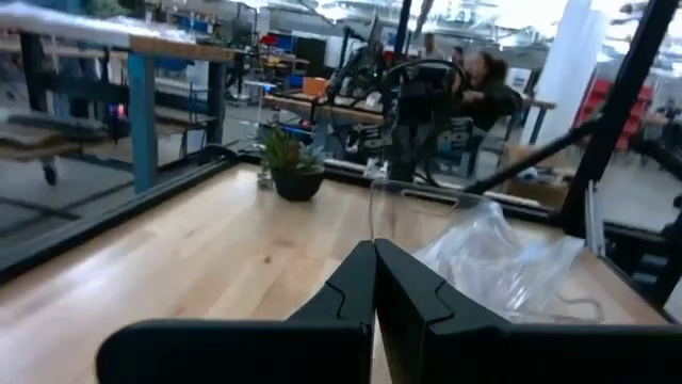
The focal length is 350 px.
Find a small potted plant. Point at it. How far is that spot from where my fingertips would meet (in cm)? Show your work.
Where the fingertips would meet: at (375, 255), depth ≈ 11.0 cm
Small potted plant: at (292, 159), depth ≈ 60.2 cm
Forward = object depth - fingertip depth = 60.2 - 11.0 = 49.2 cm
Right of the fingertips ≈ -9.9 cm
Down from the fingertips ≈ -8.1 cm
Total distance = sqrt(forward^2 + right^2 + down^2) = sqrt(49.2^2 + (-9.9)^2 + (-8.1)^2) = 50.8 cm
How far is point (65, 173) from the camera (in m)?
2.783
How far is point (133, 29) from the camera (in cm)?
141.3
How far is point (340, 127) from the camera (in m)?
2.587
